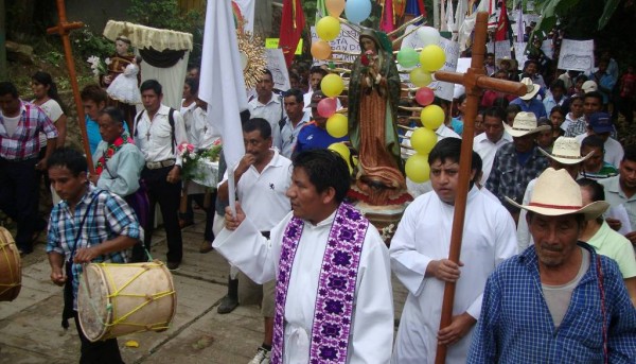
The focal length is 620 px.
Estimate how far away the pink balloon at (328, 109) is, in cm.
623.4
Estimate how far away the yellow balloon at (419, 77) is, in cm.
591.0
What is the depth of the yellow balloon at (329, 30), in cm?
595.3
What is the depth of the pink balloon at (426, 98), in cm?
605.5
